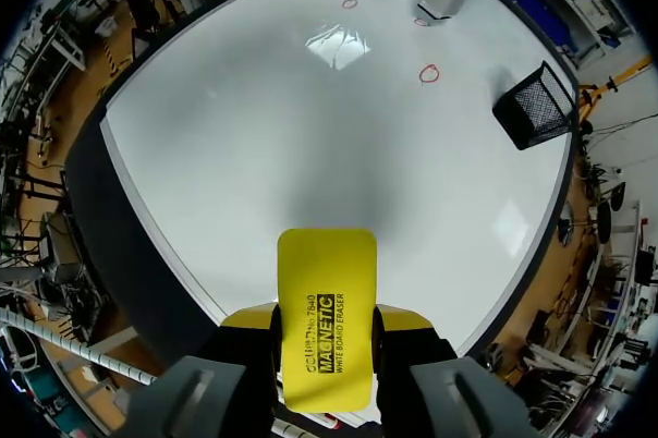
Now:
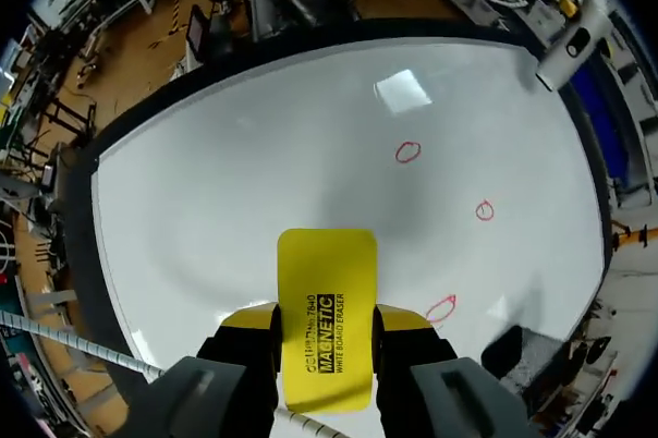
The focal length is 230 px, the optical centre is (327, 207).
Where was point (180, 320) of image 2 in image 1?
[212, 158]
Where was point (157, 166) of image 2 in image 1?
[170, 69]
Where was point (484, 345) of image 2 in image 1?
[490, 107]
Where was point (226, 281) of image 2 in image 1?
[251, 97]
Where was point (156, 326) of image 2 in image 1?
[185, 186]
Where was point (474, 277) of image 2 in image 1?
[440, 55]
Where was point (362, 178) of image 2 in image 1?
[326, 18]
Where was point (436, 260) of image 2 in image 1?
[403, 45]
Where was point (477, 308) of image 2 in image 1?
[460, 75]
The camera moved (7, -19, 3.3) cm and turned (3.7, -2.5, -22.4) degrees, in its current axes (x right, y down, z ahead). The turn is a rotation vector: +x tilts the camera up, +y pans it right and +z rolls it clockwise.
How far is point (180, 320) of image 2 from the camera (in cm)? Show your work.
Same point in image 1: (212, 158)
Lens distortion: too large to triangulate
Estimated depth ~ 17.9 cm
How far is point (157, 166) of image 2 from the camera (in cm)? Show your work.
Same point in image 1: (170, 69)
Lens distortion: too large to triangulate
Estimated depth ~ 20.0 cm
